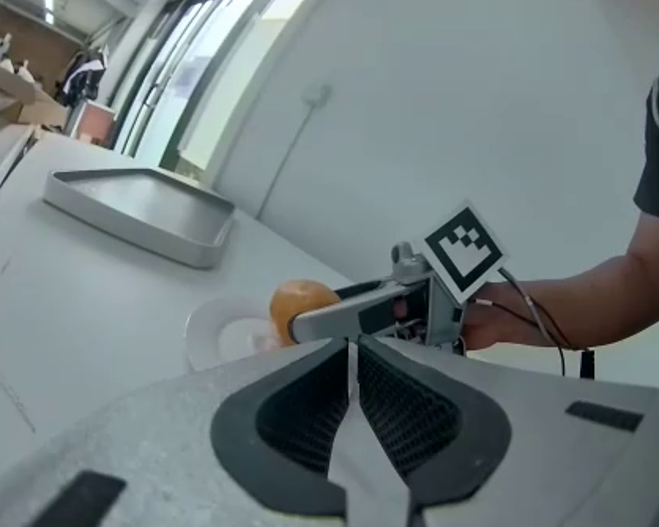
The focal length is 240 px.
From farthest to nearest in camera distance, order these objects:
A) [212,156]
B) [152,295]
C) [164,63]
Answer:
[164,63], [212,156], [152,295]

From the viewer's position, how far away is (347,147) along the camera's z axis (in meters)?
0.69

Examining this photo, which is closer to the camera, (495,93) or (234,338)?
(234,338)

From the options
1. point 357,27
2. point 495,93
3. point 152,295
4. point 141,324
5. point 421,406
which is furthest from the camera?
point 357,27

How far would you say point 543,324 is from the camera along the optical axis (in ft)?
0.58

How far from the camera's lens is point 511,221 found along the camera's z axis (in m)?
0.53

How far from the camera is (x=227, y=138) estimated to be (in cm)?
86.3

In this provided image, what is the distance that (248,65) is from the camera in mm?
1260

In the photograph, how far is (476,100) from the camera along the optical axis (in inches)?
20.63

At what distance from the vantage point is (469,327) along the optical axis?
0.649 feet

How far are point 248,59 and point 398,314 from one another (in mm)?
1929

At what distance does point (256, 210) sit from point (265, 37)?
4.824 feet

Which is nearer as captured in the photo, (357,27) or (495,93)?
(495,93)

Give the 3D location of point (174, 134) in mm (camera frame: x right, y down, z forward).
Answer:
(-1163, -895, 1415)

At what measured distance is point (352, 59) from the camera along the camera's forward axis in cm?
66.2

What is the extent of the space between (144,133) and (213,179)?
1.67 m

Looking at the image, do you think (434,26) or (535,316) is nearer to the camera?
(535,316)

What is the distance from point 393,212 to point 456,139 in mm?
283

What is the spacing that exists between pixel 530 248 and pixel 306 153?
73.8 centimetres

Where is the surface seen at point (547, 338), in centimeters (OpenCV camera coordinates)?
(20.2, 8.0, 17.5)

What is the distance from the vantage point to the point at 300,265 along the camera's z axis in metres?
0.51

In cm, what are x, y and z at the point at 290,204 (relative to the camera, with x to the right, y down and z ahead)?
(-13.1, -19.5, 77.2)

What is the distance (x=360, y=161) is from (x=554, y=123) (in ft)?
1.99
